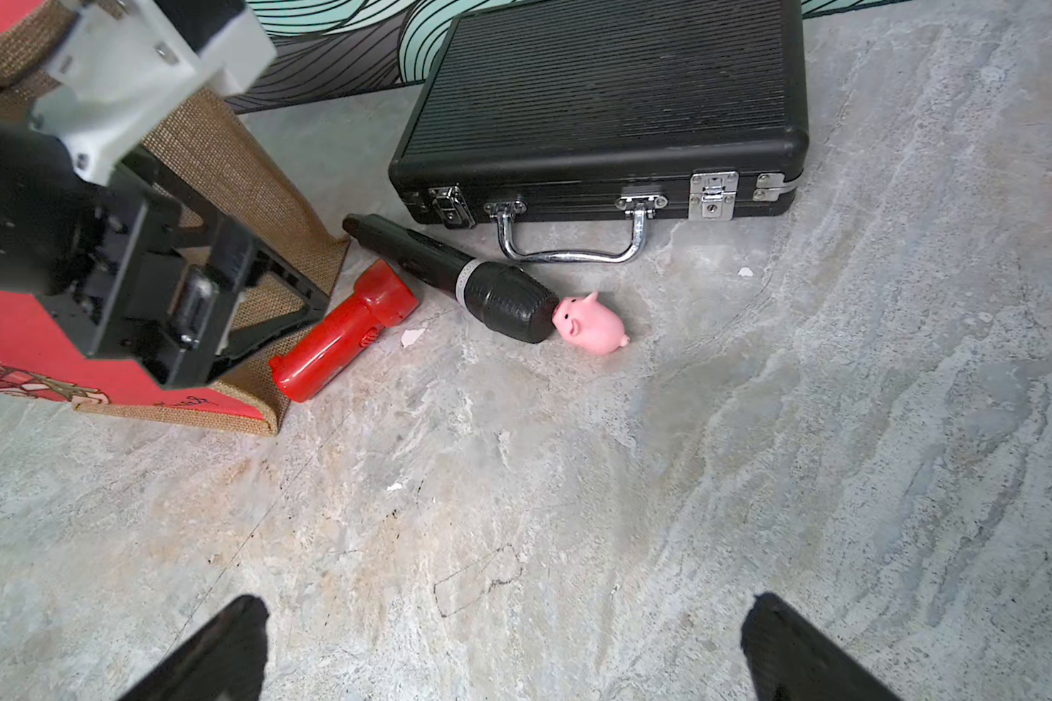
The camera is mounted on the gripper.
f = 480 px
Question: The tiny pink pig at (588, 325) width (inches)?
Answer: roughly 1.7 inches

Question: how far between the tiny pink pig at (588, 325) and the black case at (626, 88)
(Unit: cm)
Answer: 17.5 centimetres or so.

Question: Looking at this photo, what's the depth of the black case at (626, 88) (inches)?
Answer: I'd estimate 13.9 inches.

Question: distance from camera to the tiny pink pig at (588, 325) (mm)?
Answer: 310 millimetres, roughly.

